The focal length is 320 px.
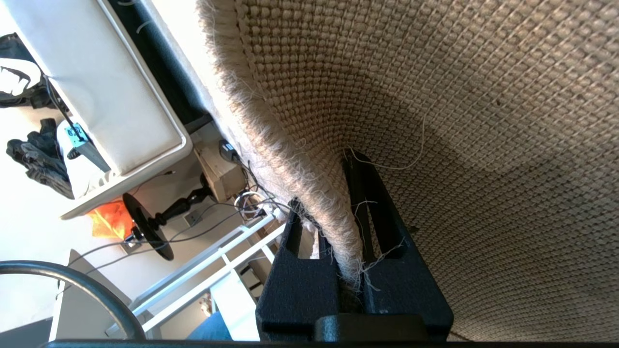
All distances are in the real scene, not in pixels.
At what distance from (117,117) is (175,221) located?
0.91m

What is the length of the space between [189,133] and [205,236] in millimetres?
853

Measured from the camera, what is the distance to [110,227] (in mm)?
1631

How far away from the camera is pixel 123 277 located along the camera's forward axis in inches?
69.72

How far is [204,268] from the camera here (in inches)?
52.14

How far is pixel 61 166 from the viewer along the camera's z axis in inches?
57.58

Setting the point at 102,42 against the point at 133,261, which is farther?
the point at 133,261

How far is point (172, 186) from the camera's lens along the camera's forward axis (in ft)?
6.09

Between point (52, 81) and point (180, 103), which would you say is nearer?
point (52, 81)

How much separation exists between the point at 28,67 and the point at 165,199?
85.6 centimetres

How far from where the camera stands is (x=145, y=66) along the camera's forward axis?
3.846ft

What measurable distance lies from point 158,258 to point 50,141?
81.1 cm

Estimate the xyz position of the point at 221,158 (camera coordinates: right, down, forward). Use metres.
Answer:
(-0.381, -0.097, 1.370)

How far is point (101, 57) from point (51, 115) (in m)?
0.68

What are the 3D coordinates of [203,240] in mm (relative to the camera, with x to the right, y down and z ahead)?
(-652, 373, 1949)

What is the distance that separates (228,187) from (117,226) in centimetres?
68.5

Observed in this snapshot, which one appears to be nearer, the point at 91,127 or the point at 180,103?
the point at 91,127

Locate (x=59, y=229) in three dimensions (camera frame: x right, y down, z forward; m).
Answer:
(-1.308, 0.255, 1.641)

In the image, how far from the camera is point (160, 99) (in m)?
1.19

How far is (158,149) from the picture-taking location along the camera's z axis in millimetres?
1181

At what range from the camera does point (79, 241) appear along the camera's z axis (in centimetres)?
168.9
